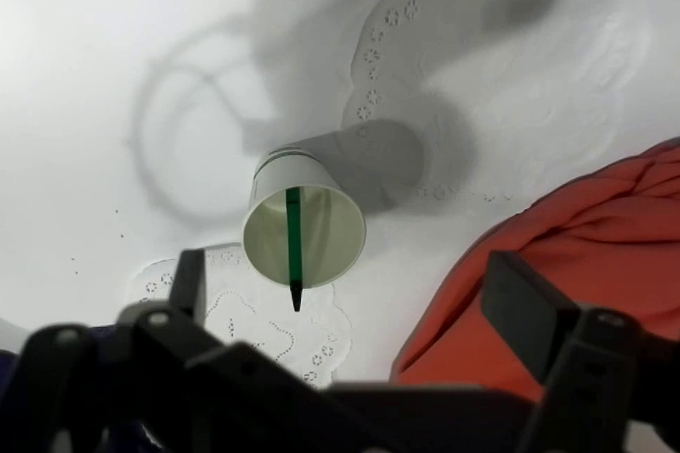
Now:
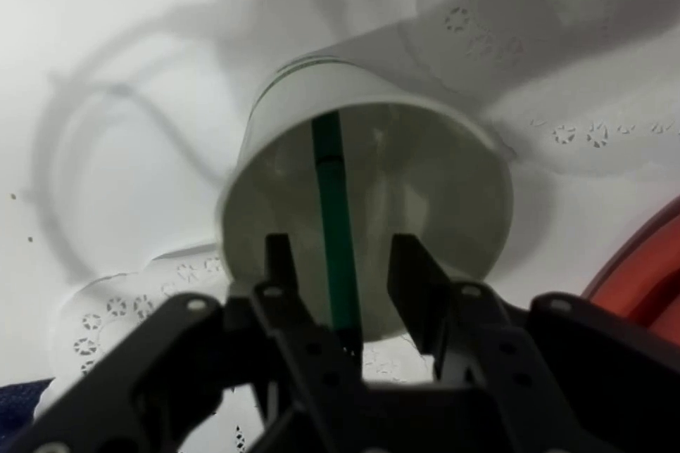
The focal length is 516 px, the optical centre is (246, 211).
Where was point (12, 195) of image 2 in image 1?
[117, 210]
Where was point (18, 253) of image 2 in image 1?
[114, 243]
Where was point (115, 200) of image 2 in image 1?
[174, 215]
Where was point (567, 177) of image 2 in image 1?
[425, 215]
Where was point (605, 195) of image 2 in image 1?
[447, 226]
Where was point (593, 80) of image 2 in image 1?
[434, 165]
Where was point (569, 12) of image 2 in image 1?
[418, 132]
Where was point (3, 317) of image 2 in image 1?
[98, 282]
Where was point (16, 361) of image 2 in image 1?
[100, 310]
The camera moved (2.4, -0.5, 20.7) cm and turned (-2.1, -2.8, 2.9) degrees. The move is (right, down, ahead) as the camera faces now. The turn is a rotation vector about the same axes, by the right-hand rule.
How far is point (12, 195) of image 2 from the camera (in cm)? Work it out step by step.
Same point in image 1: (117, 210)
Lens distortion: small
Corrected for the turn = (117, 210) rotated by (2.1, 2.8, -2.9) degrees = (143, 197)
Shift in x = 143 - 12 = 131 px
Pixels from centre = 143 - 246 = -103 px
Depth = (focal length · move right - pixels from centre · move ahead) / shift = (516 · 2.4 - (-103) · 20.7) / 131 = (1238.4 - (-2132.1)) / 131 = 3370.5 / 131 = 25.7 cm
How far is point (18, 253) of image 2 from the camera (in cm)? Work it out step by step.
Same point in image 1: (114, 243)
Lens distortion: small
Corrected for the turn = (114, 243) rotated by (2.1, 2.8, -2.9) degrees = (142, 230)
Shift in x = 142 - 18 = 124 px
Pixels from centre = 142 - 246 = -104 px
Depth = (focal length · move right - pixels from centre · move ahead) / shift = (516 · 2.4 - (-104) · 20.7) / 124 = (1238.4 - (-2152.8)) / 124 = 3391.2 / 124 = 27.3 cm
